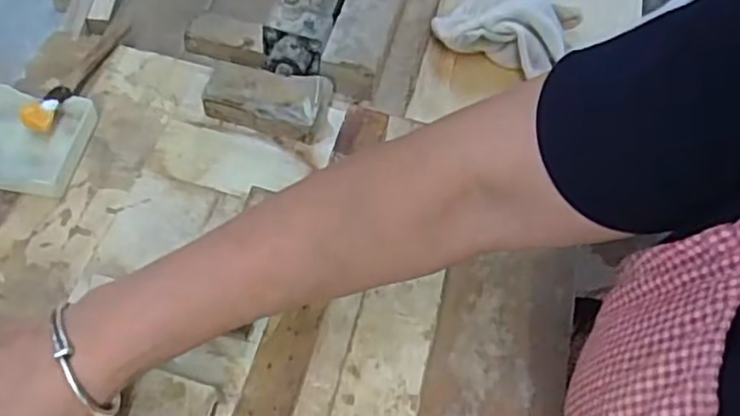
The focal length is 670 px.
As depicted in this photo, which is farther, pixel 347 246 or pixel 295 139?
pixel 295 139

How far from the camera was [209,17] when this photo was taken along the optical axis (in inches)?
19.66

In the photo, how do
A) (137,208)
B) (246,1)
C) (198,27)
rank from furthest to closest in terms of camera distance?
(246,1)
(198,27)
(137,208)

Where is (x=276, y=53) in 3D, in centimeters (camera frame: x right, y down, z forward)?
(-6.7, -11.1, 47.0)

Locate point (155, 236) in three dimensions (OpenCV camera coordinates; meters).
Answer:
(-0.134, 0.018, 0.409)

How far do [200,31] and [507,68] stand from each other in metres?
0.244

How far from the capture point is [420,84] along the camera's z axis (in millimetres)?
515

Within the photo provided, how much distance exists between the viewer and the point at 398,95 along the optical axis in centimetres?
50.4

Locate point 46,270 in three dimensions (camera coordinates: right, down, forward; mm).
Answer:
(-194, 37, 393)

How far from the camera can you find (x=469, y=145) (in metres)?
0.299

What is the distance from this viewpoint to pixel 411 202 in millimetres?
306

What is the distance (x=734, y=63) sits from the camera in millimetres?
235

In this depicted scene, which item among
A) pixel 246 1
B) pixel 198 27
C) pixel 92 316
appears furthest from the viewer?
pixel 246 1

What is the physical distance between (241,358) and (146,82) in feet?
0.730

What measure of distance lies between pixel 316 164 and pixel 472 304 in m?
0.139

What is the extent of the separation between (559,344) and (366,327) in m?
0.129

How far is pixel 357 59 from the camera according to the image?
477 mm

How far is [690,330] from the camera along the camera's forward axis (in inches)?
9.51

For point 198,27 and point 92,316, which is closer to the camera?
point 92,316

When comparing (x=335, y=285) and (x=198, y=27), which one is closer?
(x=335, y=285)

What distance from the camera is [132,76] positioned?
18.75 inches

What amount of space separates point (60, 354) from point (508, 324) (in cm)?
26.8

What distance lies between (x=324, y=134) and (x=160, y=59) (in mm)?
142
